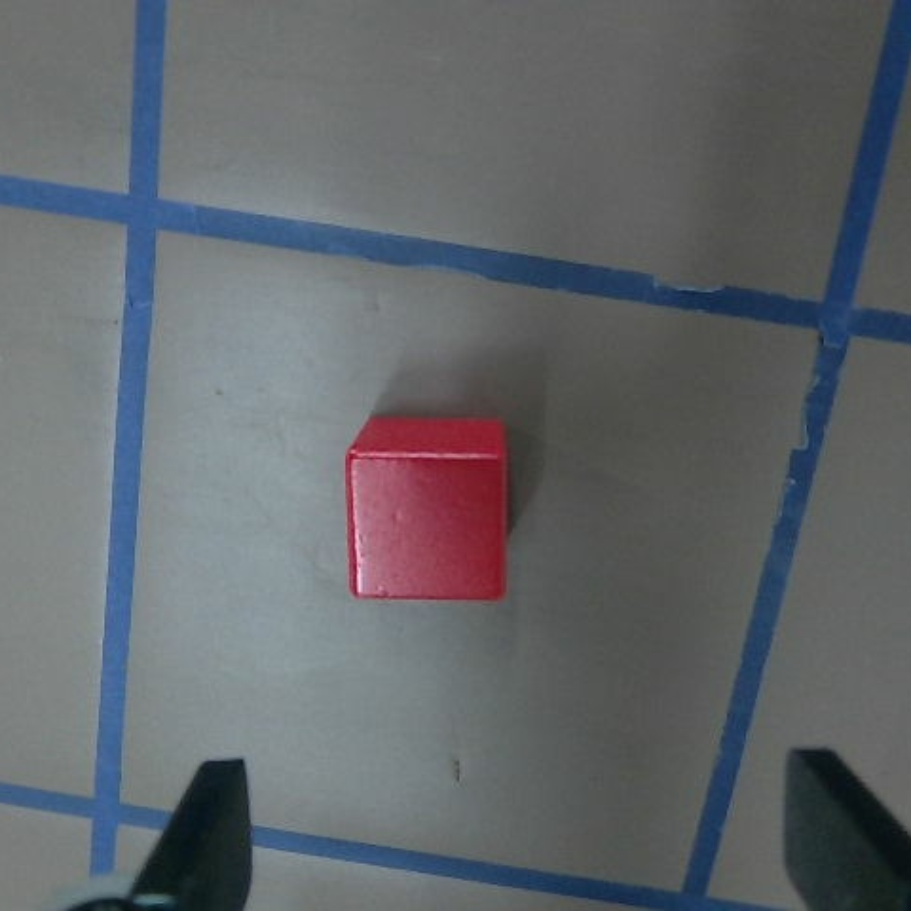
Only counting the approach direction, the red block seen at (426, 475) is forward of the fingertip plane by 11 centimetres.
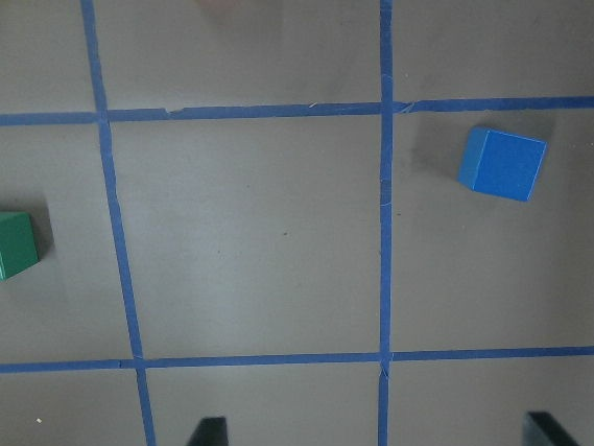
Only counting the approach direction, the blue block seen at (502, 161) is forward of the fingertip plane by 24 centimetres.
